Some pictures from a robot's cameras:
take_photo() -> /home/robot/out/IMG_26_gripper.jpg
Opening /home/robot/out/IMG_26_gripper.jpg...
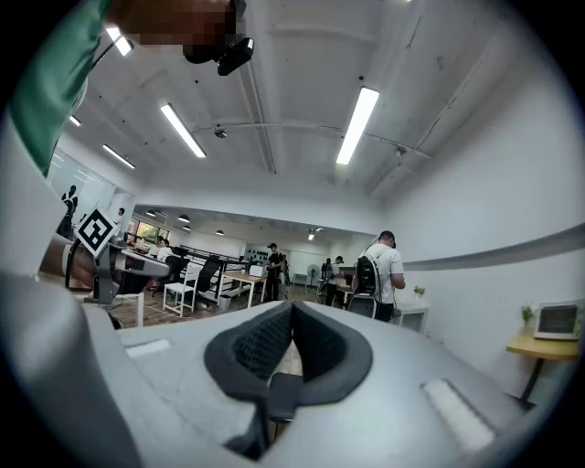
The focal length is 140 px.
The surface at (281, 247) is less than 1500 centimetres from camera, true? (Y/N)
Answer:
Y
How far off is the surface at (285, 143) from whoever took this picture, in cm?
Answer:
253 centimetres
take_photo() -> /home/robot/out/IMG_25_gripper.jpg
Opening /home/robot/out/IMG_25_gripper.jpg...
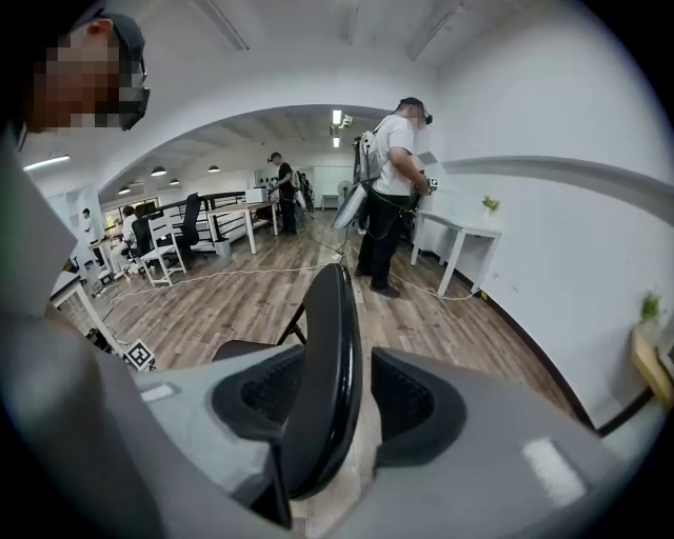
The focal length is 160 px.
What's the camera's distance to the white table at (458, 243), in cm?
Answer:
125 centimetres
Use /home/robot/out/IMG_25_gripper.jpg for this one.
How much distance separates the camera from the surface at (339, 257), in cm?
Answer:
233 centimetres
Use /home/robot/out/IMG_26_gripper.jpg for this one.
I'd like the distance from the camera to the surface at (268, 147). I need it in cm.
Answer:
257 centimetres
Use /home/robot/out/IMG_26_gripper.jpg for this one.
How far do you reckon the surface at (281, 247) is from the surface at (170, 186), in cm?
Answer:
499 centimetres
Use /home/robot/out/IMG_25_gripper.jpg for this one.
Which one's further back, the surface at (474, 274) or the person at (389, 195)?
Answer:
the surface at (474, 274)
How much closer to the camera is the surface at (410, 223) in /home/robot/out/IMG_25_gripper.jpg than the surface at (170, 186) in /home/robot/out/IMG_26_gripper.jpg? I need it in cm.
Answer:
84 centimetres
